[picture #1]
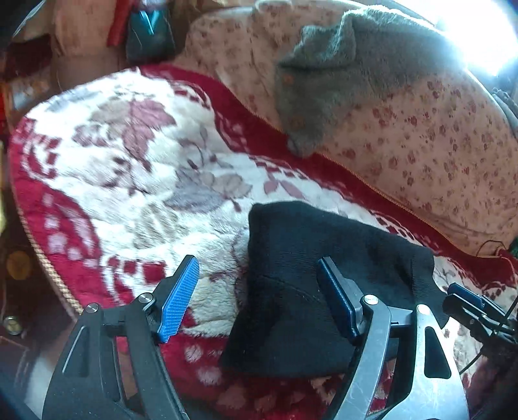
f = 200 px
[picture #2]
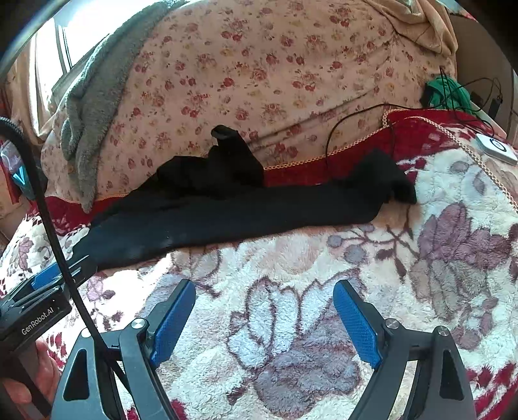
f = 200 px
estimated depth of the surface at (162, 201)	34 cm
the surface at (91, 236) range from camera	28 cm
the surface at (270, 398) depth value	12 cm
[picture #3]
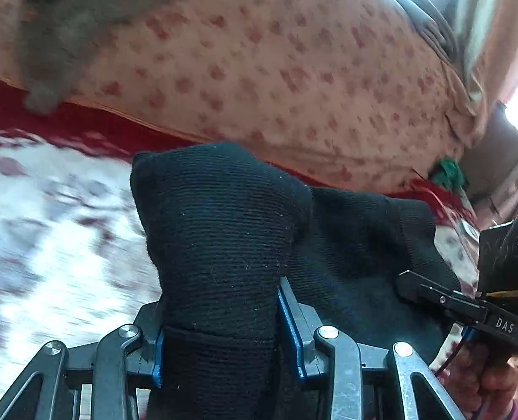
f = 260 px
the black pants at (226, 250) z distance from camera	9 cm
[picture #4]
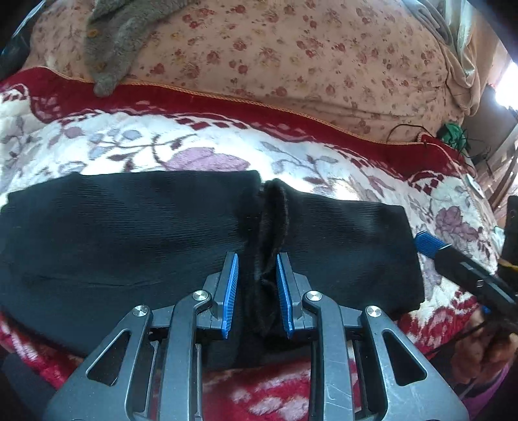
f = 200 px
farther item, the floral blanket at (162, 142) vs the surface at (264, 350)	the floral blanket at (162, 142)
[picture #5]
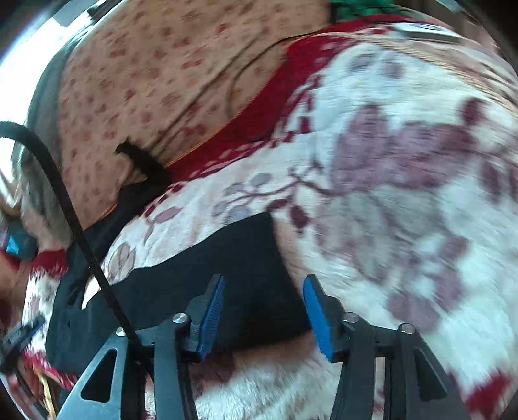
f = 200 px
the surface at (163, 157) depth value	37 cm
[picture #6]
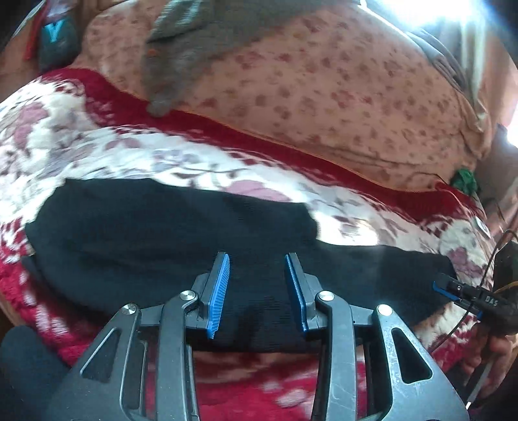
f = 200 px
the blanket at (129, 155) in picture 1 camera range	24 cm
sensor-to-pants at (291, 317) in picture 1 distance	12 cm
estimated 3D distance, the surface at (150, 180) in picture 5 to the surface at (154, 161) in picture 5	3 cm
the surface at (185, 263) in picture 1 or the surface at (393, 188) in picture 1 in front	the surface at (185, 263) in picture 1
